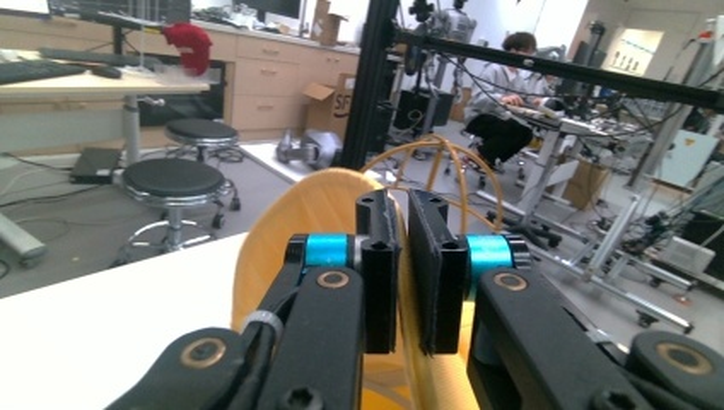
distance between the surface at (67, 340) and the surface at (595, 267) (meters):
2.5
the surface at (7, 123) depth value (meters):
1.4
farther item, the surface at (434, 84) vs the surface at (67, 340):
surface at (434, 84)
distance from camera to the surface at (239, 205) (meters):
2.0
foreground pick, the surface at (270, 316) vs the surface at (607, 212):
surface at (270, 316)
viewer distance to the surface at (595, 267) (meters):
2.2
